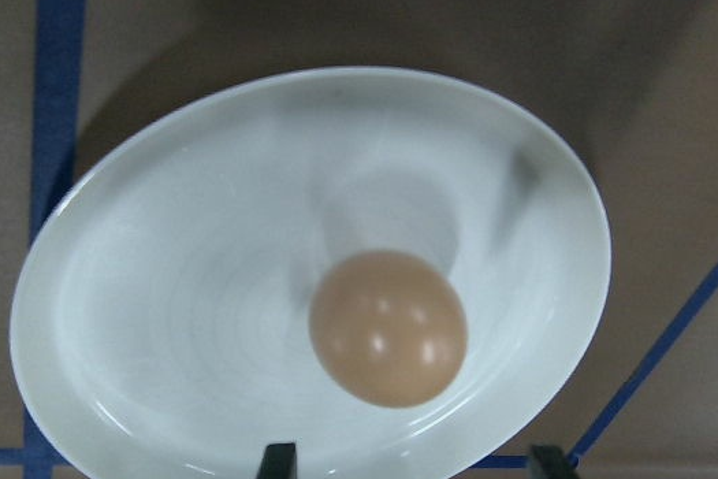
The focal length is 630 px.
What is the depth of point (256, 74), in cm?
16.1
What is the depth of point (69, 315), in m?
0.185
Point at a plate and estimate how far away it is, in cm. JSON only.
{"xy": [164, 361], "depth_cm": 20.8}
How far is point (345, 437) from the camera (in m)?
0.250
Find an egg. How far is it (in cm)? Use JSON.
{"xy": [387, 319], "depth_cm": 16.8}
